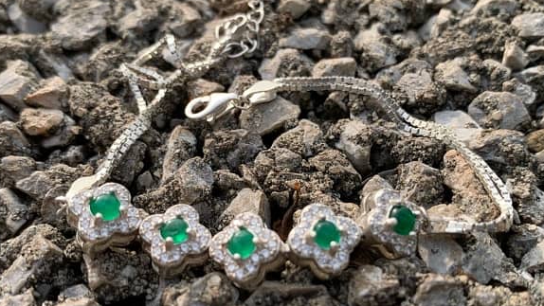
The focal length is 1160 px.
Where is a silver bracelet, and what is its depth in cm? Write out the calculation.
Position in the image: (247, 231)
Endpoints: (81, 178), (509, 201)
Span in the image = √((509 − 81)² + (201 − 178)²) = 429 px
Real span ≈ 5.4 cm
Distance from the camera = focal length × real span ÷ span in the image = 1160 × 5.4 ÷ 429 = 14.6 cm
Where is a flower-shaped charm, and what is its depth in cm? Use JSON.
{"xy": [246, 250], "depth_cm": 14.2}
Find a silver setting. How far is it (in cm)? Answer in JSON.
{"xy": [317, 253], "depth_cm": 14.1}
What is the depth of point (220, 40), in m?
0.175
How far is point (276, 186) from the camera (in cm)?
15.4
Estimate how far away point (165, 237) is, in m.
0.144
